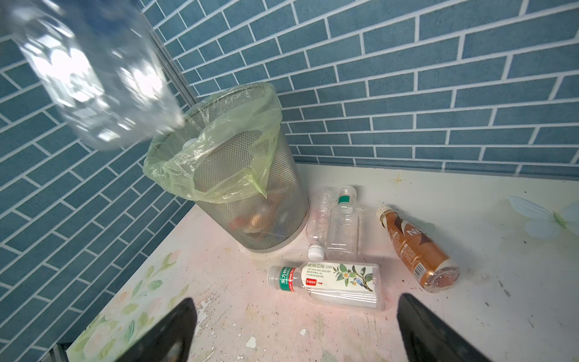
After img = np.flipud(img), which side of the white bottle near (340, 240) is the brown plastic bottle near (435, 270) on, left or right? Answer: right
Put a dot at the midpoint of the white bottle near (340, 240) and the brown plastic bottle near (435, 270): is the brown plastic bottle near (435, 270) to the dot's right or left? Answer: right
